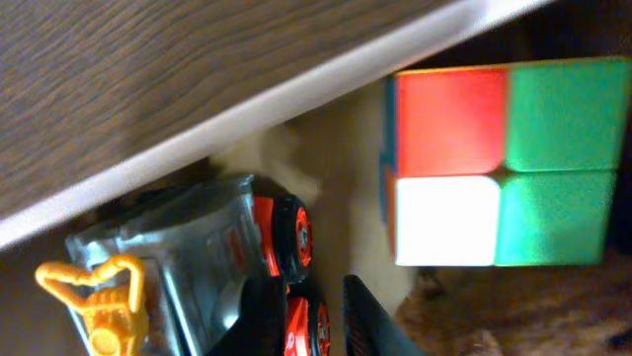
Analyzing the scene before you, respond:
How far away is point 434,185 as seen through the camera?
7.8 centimetres

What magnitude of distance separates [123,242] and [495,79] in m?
0.113

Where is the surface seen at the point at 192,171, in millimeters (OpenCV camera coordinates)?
(-56, -3, 143)

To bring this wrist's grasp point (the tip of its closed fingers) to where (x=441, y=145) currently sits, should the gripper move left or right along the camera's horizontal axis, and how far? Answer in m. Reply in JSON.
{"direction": "right", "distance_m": 0.031}

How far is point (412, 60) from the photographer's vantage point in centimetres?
12.1

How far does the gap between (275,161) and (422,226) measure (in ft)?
0.240

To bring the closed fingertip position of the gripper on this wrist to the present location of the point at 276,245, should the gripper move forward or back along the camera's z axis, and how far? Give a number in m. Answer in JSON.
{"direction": "forward", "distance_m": 0.025}

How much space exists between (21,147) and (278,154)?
5.03 inches

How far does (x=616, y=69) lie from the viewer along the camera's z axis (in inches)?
2.75

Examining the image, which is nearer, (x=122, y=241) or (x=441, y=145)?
(x=441, y=145)

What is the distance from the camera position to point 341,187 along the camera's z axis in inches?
5.35

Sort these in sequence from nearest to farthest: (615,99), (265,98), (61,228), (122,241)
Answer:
1. (615,99)
2. (122,241)
3. (265,98)
4. (61,228)

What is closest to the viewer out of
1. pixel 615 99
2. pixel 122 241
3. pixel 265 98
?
pixel 615 99

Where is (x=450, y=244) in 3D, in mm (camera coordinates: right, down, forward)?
(34, 17, 82)

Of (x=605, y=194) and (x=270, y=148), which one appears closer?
(x=605, y=194)

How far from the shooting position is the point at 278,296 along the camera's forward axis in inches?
3.28

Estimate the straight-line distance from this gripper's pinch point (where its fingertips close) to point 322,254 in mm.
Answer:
49

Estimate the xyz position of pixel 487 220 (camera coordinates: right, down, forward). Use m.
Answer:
(0.042, 0.010, 0.079)

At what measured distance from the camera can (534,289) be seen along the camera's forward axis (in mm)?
84

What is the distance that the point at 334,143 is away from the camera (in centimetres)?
13.1

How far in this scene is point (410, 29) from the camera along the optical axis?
11.8cm

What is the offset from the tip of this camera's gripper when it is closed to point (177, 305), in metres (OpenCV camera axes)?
(-0.042, 0.005, 0.003)

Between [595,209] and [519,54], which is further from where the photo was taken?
[519,54]

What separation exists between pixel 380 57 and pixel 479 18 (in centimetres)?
3.7

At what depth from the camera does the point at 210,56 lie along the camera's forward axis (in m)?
0.130

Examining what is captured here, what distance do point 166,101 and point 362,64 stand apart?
0.084m
